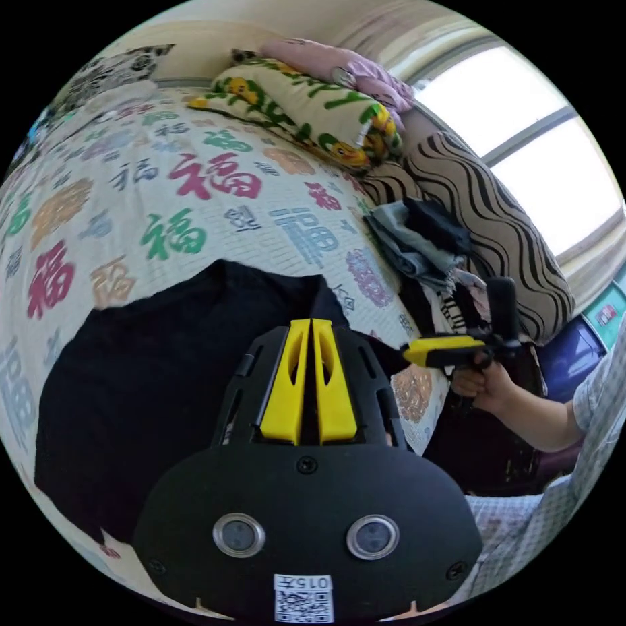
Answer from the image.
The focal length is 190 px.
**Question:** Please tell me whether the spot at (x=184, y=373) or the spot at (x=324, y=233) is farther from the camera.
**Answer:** The spot at (x=324, y=233).

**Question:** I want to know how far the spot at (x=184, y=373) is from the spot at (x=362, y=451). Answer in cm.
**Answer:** About 20.1 cm.

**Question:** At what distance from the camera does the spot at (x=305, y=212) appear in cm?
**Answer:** About 39.1 cm.

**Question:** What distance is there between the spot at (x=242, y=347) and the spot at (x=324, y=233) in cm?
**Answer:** About 30.2 cm.

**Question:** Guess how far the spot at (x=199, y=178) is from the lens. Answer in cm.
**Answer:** About 27.1 cm.

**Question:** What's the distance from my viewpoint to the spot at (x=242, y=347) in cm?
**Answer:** About 21.6 cm.

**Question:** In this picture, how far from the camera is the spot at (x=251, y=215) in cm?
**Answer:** About 30.3 cm.

